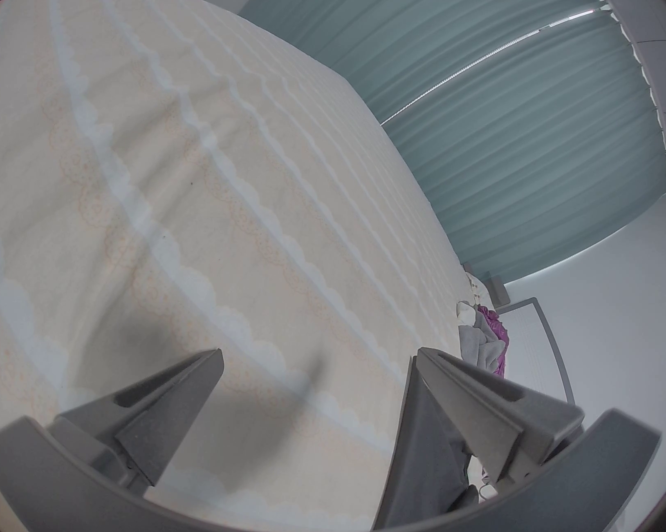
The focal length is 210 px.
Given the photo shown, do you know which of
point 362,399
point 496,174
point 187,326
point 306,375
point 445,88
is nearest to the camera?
point 187,326

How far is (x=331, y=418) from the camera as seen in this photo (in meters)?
0.135

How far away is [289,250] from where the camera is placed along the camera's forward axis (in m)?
0.163

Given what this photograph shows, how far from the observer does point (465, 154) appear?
1220 millimetres

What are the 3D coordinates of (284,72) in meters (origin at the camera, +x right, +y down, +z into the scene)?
(-0.087, -0.361, 0.298)

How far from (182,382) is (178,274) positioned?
56 millimetres

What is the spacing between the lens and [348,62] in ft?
3.589

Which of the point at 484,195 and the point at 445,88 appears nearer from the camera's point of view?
the point at 445,88

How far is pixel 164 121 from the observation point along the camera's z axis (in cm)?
10.2

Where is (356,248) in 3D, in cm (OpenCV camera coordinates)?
(2.7, -2.0, 24.7)

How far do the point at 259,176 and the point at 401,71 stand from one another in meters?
1.582

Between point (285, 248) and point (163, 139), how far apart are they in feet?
0.390

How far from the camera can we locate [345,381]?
0.520 ft

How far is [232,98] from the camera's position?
16.4 centimetres

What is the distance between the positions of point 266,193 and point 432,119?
154.3cm

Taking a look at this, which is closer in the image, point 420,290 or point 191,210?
point 191,210

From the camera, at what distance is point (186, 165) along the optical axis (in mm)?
111

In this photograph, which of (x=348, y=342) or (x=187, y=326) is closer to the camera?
(x=187, y=326)

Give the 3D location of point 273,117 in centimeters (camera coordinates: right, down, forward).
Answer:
(-6.9, -17.6, 21.1)

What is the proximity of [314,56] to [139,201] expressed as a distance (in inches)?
71.31

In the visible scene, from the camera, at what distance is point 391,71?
1061mm

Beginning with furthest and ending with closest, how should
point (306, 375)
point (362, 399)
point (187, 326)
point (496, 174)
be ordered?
point (496, 174) → point (362, 399) → point (306, 375) → point (187, 326)

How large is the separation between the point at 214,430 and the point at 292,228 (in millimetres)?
149
